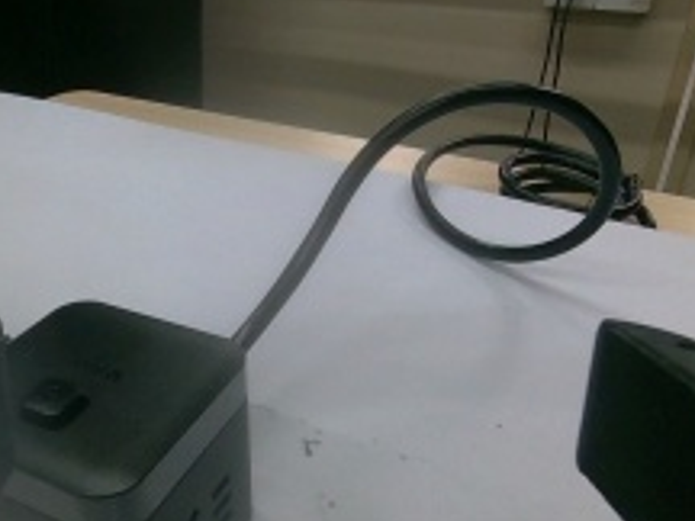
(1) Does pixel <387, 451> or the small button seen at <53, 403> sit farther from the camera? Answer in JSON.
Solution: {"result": "pixel <387, 451>"}
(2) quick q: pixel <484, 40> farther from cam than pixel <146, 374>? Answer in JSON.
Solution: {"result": true}
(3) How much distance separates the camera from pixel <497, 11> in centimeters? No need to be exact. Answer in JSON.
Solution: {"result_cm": 140}
